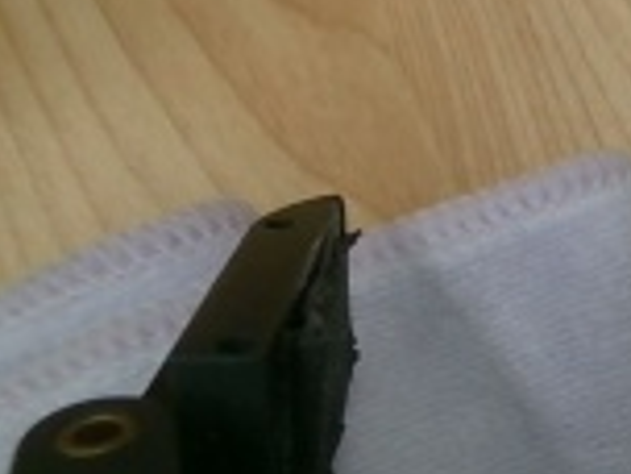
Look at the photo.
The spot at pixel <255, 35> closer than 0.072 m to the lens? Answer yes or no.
No.

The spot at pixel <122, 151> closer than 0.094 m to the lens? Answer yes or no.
No.

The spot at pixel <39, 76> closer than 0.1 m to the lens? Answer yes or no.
No.

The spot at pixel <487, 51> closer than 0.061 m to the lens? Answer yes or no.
No.

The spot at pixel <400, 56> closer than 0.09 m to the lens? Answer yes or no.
No.

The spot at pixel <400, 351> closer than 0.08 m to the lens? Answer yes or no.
No.

